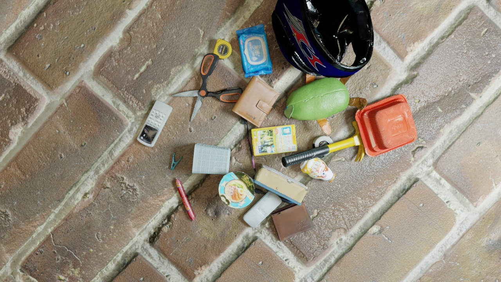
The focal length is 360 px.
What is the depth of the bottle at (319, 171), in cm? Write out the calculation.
Edges: (301, 162), (332, 181)
True size ≈ 11.4 cm
Apparent size = √((332 − 301)² + (181 − 162)²) = 36 px
Depth = focal length × true size / apparent size = 360 × 11.4 / 36 = 114.0 cm
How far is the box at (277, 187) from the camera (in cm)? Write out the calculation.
Edges: (255, 172), (304, 197)
True size ≈ 17.2 cm
Apparent size = √((304 − 255)² + (197 − 172)²) = 55 px
Depth = focal length × true size / apparent size = 360 × 17.2 / 55 = 112.6 cm
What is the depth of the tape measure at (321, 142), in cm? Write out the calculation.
Edges: (312, 147), (333, 141)
True size ≈ 6.8 cm
Apparent size = √((333 − 312)² + (147 − 141)²) = 22 px
Depth = focal length × true size / apparent size = 360 × 6.8 / 22 = 111.3 cm
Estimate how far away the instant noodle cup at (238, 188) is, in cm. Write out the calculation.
Edges: (218, 189), (255, 189)
True size ≈ 11.5 cm
Apparent size = 255 − 218 = 37 px
Depth = focal length × true size / apparent size = 360 × 11.5 / 37 = 111.9 cm
